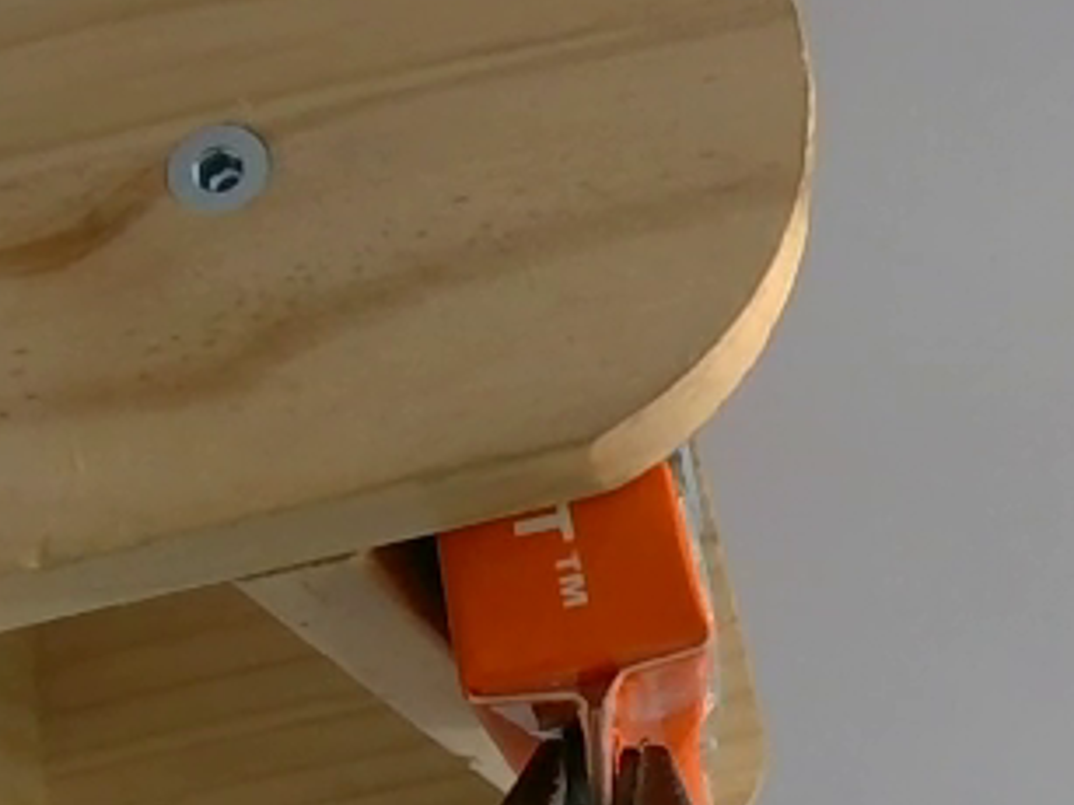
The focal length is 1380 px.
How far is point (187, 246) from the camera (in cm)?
13.0
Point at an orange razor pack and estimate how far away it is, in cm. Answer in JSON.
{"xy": [582, 596], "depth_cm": 13.8}
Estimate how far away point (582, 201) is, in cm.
12.9
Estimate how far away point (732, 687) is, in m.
0.507
